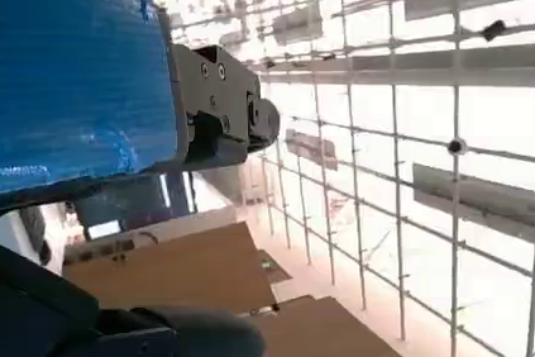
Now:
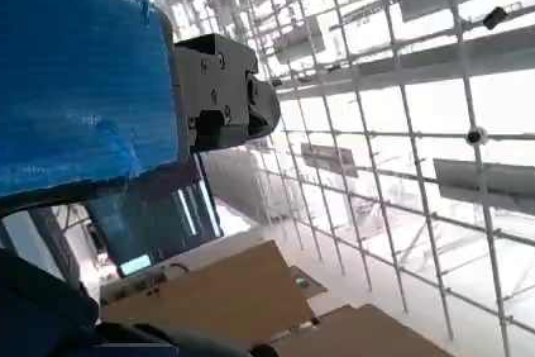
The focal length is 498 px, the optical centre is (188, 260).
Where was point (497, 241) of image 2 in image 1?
[461, 251]
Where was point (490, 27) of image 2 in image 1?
[488, 39]
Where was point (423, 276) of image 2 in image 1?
[385, 276]
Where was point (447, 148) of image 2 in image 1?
[427, 154]
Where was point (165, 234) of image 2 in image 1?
[137, 203]
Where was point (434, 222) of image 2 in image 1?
[404, 225]
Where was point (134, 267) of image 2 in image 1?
[102, 232]
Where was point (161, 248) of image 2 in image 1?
[132, 216]
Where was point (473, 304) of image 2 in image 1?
[429, 310]
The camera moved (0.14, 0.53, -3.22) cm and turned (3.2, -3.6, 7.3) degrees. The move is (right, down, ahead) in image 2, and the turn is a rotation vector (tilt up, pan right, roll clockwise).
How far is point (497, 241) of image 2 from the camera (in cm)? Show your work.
Same point in image 1: (461, 251)
Lens distortion: small
With the camera's turn undone = (461, 251) rotated by (-3.2, 3.6, -7.3) degrees = (501, 241)
Shift in x = 501 − 497 = 4 px, too small to triangulate
Depth by eye ≈ 306.6 cm
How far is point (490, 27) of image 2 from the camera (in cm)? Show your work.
Same point in image 1: (488, 39)
Lens distortion: small
With the camera's turn undone = (488, 39) rotated by (-3.2, 3.6, -7.3) degrees = (494, 25)
Shift in x = 494 − 490 = 4 px, too small to triangulate
Depth by eye ≈ 238.3 cm
